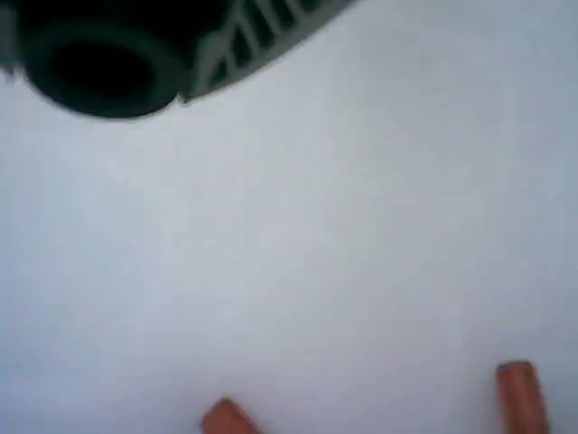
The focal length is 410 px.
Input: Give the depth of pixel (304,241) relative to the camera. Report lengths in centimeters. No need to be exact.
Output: 23 centimeters.
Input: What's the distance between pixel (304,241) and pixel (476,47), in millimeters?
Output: 131 millimeters.
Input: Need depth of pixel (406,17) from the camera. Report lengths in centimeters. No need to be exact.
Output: 20 centimeters.
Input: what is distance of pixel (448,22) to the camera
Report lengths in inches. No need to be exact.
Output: 8 inches.
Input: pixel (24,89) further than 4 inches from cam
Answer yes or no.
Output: Yes.
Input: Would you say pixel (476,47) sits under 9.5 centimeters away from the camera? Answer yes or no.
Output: No.
